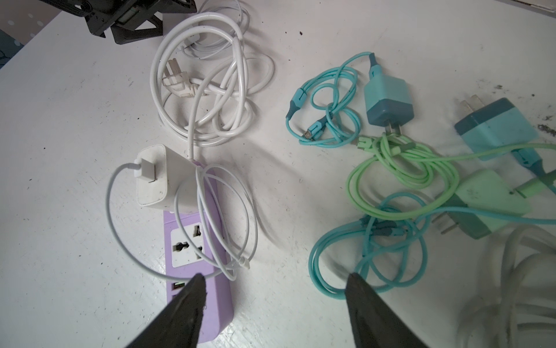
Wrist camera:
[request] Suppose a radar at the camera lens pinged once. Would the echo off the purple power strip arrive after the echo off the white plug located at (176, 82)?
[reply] no
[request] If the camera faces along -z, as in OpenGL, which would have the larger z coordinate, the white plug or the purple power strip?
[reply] the purple power strip
